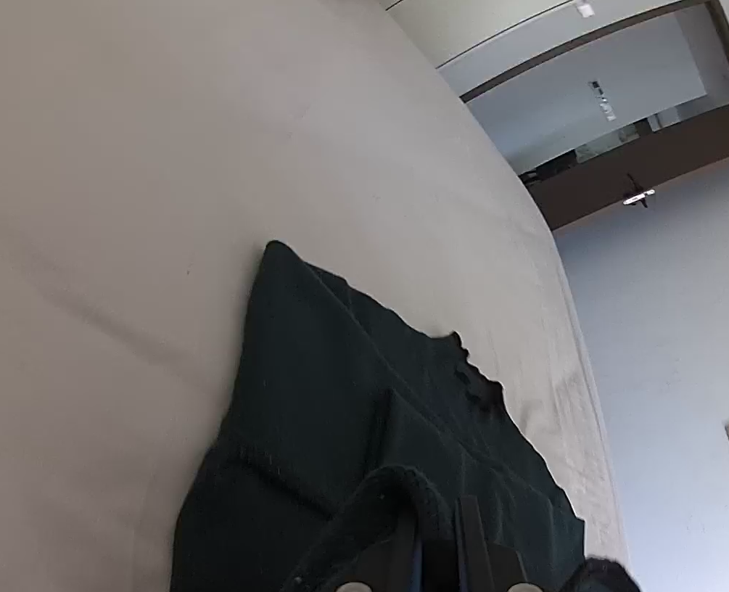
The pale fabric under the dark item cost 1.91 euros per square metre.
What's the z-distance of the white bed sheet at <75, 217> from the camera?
approx. 0.190 metres
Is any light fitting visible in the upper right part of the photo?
Yes
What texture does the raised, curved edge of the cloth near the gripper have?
Ribbed, like a knit
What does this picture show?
A gripper is at a dark green garment lying on a pale, sheet-like surface, with a plain wall and ceiling lights in the tilted background.
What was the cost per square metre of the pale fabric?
1.91 euros
